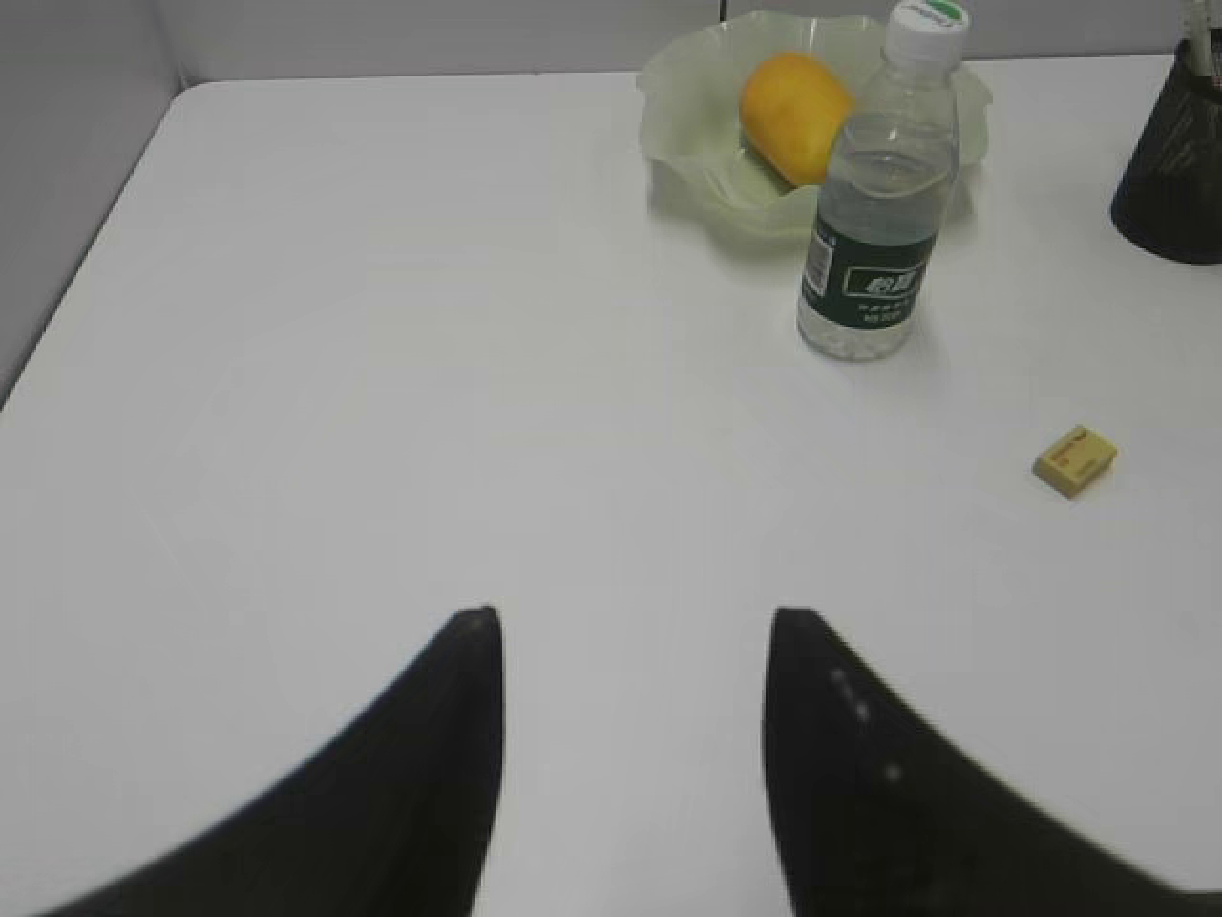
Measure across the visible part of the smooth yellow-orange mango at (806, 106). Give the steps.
True span ≈ 6.2 cm
Edges: (760, 153), (835, 79)
Span in the image = √((835 - 760)² + (153 - 79)²) = 105 px
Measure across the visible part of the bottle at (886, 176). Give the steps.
True span ≈ 5.4 cm
Edges: (831, 161), (949, 193)
Span in the image = √((949 - 831)² + (193 - 161)²) = 122 px
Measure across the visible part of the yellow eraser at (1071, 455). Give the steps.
True span ≈ 2.3 cm
Edges: (1058, 439), (1091, 479)
Span in the image = √((1091 - 1058)² + (479 - 439)²) = 52 px
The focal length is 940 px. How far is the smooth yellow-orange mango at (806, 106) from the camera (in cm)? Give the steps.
Depth = focal length × true span / span in the image = 940 × 6.2 / 105 = 55.5 cm
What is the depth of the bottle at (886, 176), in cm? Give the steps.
Depth = focal length × true span / span in the image = 940 × 5.4 / 122 = 41.6 cm
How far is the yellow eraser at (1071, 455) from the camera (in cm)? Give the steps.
Depth = focal length × true span / span in the image = 940 × 2.3 / 52 = 41.6 cm
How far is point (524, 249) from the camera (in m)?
0.56
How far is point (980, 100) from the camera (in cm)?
56.0
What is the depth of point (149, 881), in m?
0.06
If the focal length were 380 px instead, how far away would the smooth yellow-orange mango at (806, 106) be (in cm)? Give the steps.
Depth = focal length × true span / span in the image = 380 × 6.2 / 105 = 22.4 cm
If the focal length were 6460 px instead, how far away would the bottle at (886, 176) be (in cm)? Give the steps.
Depth = focal length × true span / span in the image = 6460 × 5.4 / 122 = 285.9 cm
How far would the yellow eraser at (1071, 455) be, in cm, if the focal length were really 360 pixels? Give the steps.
Depth = focal length × true span / span in the image = 360 × 2.3 / 52 = 15.9 cm
